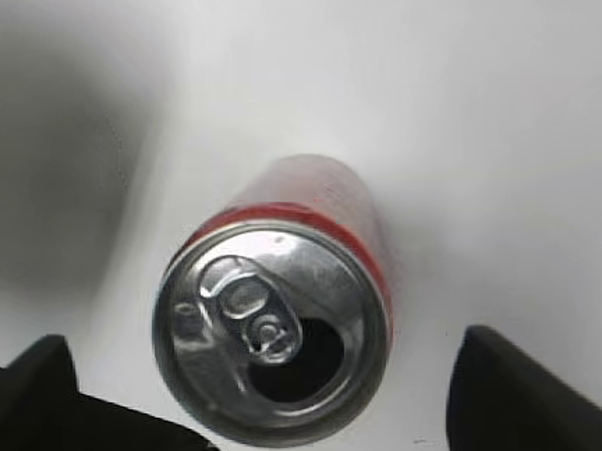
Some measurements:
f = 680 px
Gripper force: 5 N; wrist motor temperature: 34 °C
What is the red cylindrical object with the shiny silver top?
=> It is a drink can.
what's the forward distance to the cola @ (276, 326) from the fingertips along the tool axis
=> 1.2 in.
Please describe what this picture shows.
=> The picture shows an opened red drink can with a silver top on a pale surface, viewed from above, with dark shapes at the lower edges of the frame.
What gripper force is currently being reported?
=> 5 N
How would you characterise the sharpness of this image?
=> The image is somewhat soft and lacks fine detail.
